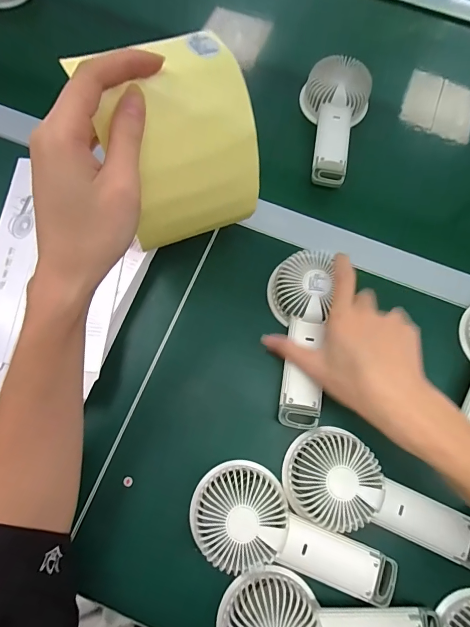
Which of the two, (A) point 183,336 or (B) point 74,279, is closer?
(B) point 74,279

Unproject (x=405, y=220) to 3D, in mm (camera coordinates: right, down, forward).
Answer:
(434, -238, 933)

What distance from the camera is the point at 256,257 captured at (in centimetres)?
42.5

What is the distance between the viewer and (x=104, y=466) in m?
0.359

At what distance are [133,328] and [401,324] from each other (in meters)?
0.272

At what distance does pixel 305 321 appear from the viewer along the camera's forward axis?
1.208ft

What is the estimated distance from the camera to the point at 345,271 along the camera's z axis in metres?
0.343

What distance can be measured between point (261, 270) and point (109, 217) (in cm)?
23.9

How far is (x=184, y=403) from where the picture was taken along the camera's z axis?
395mm

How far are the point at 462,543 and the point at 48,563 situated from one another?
0.344 m

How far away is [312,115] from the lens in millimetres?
487

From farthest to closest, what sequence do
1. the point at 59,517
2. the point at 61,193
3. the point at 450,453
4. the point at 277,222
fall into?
the point at 277,222
the point at 59,517
the point at 450,453
the point at 61,193

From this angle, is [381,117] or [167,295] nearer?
[167,295]

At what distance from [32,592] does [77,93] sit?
0.328 meters

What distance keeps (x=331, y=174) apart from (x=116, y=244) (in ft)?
1.027

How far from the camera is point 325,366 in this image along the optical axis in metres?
0.328

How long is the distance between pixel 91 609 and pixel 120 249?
78.5 centimetres

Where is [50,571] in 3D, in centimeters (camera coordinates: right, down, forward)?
(-14.0, 19.6, 27.9)

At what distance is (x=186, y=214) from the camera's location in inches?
11.68

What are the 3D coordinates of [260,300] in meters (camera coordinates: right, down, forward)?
(0.029, -0.015, 0.429)

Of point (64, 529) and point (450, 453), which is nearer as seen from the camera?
point (450, 453)

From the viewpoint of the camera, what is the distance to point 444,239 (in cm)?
87.8

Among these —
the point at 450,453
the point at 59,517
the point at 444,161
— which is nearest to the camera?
the point at 450,453
